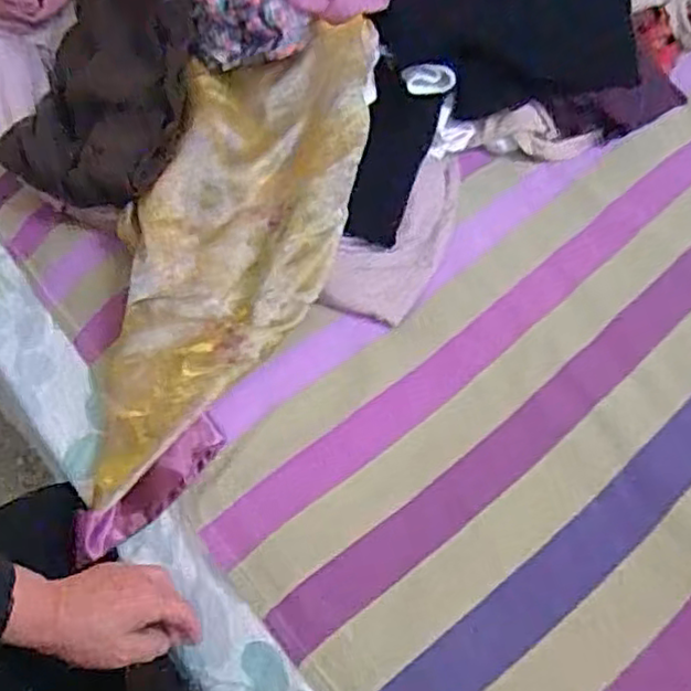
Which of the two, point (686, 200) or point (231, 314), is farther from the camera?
point (686, 200)

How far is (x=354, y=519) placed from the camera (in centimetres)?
59.0

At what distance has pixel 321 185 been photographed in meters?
0.701

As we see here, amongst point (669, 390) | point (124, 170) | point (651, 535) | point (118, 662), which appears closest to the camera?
point (118, 662)

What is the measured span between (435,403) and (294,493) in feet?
0.489

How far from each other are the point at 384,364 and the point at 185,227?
24.2cm

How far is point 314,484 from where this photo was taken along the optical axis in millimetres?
610

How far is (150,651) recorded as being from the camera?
1.714 ft

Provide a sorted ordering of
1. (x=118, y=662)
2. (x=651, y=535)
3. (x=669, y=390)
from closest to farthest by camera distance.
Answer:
(x=118, y=662) < (x=651, y=535) < (x=669, y=390)

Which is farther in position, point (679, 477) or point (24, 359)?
point (24, 359)

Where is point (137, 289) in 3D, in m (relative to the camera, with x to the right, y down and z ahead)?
(-0.202, -0.054, 0.690)

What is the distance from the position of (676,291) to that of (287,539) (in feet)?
1.436

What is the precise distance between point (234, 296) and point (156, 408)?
0.135 meters

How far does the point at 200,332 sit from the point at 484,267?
289mm

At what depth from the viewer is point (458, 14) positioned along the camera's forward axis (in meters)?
0.870

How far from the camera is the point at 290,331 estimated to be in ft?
2.238

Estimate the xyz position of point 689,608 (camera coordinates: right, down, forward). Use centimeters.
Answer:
(23.2, 18.0, 54.7)

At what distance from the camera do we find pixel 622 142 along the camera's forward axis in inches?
34.45

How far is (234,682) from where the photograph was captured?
1.819ft

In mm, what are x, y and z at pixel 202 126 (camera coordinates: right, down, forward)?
(-151, -230, 751)

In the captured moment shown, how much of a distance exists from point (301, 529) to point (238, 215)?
324 mm

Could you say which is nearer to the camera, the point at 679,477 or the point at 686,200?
the point at 679,477

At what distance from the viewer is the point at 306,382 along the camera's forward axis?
67.1 centimetres
